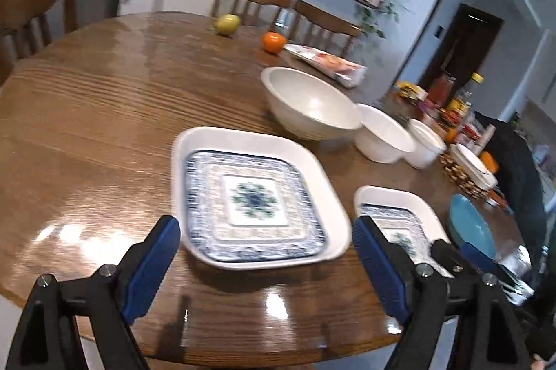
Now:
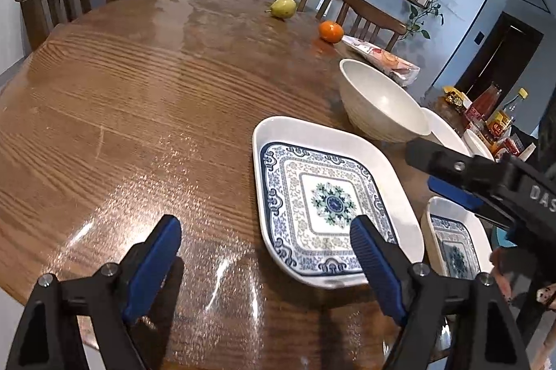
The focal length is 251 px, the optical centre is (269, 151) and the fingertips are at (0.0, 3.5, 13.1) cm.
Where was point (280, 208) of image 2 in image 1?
[200, 205]
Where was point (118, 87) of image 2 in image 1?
[73, 114]
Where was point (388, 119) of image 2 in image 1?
[309, 119]
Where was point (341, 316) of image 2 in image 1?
[262, 299]
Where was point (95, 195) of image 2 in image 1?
[56, 206]
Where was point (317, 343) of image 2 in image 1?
[240, 323]
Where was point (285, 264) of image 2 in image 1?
[200, 252]
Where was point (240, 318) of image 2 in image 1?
[163, 300]
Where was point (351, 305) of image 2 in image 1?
[273, 289]
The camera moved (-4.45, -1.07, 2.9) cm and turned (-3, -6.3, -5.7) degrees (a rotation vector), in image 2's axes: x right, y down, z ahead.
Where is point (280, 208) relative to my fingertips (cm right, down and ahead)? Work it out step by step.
In image 1: (200, 205)
Lens distortion: small
Corrected for the turn = (200, 205) rotated by (3, 6.3, 5.7) degrees = (225, 185)
Shift in x = 225 − 280 = -55 px
Pixels from centre = 225 − 269 = -44 px
Depth = (focal length × move right − pixels from centre × move ahead) ÷ shift = (251 × (-4.45) − (-44) × 2.9) ÷ (-55) = (-1116.95 − (-127.6)) ÷ (-55) = -989.35 ÷ (-55) = 18.0 cm
Right of the camera = (x − centre x) × depth ÷ focal length = (280 − 269) × 18.0 ÷ 251 = 0.8 cm
Down from the camera = (y − centre y) × depth ÷ focal length = (208 − 151) × 18.0 ÷ 251 = 4.1 cm
From the fingertips = (right, down, depth) − fingertips = (0.8, 4.1, 18.0) − (0.0, 3.5, 13.1) = (0.8, 0.6, 4.9) cm
If I closed now, would that point be between the fingertips? no
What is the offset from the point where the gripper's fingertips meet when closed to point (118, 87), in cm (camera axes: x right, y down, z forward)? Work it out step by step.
In image 1: (73, 114)
Lens distortion: too large to triangulate
Depth ≈ 20.1 cm
Right of the camera ≈ -14.2 cm
Down from the camera ≈ -6.1 cm
From the fingertips = (right, down, depth) − fingertips = (-14.2, -6.1, 20.1) − (0.0, 3.5, 13.1) = (-14.2, -9.6, 7.0) cm
If I closed now, would that point be between the fingertips? no
